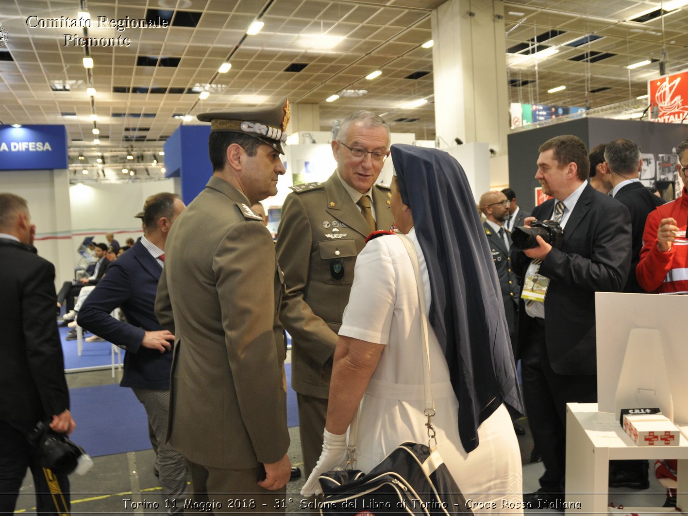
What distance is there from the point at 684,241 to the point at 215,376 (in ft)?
6.92

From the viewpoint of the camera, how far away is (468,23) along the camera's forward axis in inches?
327

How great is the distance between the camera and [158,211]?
2.60 m

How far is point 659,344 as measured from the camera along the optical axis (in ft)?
6.05

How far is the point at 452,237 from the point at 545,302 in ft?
4.50

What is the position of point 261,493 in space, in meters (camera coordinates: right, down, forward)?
(-0.23, 0.66, 1.54)

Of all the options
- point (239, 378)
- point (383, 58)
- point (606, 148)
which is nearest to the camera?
point (239, 378)

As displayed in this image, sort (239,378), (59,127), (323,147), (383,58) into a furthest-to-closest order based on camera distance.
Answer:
(383,58) > (323,147) > (59,127) > (239,378)

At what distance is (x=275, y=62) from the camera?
10.9 m

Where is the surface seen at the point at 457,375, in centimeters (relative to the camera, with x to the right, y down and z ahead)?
(27, 28, 129)

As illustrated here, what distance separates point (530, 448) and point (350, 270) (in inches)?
83.5

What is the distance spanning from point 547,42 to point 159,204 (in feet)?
33.6

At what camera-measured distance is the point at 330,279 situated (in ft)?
6.80

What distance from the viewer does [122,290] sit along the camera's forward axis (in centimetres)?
252

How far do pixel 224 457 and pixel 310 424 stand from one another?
641mm

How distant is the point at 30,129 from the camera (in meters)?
1.74

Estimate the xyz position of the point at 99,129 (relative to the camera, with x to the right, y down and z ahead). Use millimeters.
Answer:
(-7167, -3755, 16192)

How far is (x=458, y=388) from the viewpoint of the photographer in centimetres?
129

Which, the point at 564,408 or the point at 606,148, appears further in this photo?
the point at 606,148

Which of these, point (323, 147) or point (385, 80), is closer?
point (323, 147)

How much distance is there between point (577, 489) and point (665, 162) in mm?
4527

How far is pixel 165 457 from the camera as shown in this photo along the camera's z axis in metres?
2.57
